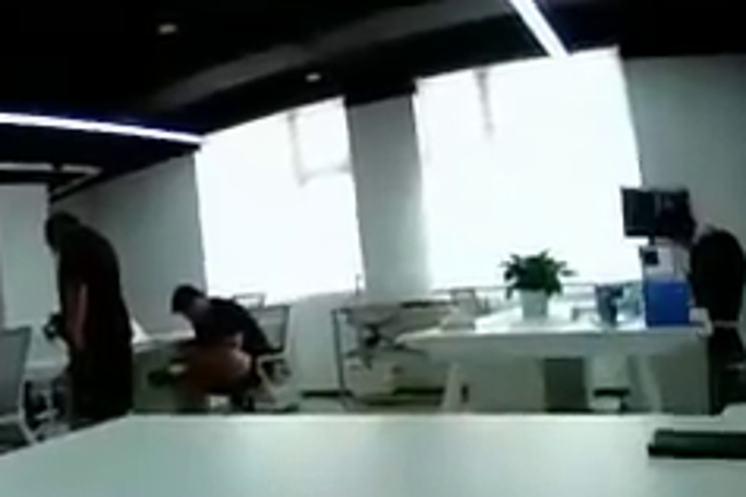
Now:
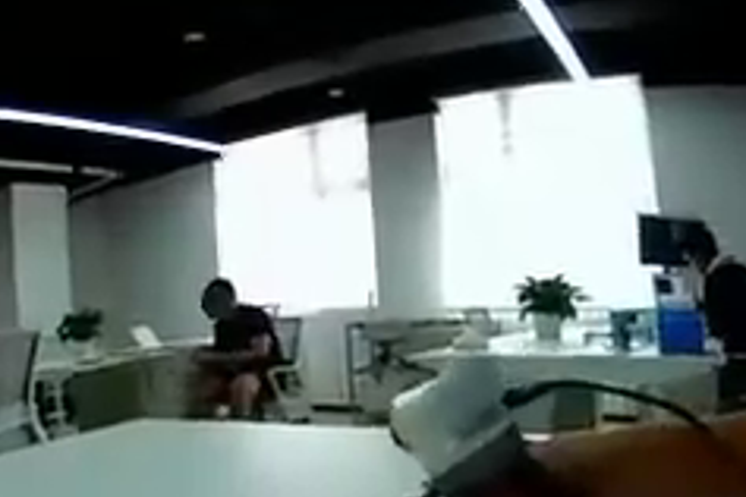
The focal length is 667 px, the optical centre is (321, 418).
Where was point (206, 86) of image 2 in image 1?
[181, 77]
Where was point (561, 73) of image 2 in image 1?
[538, 49]
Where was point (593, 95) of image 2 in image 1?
[571, 69]
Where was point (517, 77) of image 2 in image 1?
[494, 54]
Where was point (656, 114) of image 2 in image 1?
[635, 86]
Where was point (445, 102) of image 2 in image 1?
[423, 82]
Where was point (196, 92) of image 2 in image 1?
[171, 84]
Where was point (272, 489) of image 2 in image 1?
[263, 481]
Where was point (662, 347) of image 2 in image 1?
[649, 320]
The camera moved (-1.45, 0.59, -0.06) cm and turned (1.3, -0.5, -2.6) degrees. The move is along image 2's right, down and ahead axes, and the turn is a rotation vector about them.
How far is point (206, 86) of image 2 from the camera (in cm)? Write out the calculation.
In image 1: (181, 77)
Lens distortion: too large to triangulate
Depth by eye ≈ 459.7 cm
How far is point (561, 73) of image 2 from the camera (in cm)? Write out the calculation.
In image 1: (538, 49)
Lens distortion: too large to triangulate
Depth by eye ≈ 413.9 cm
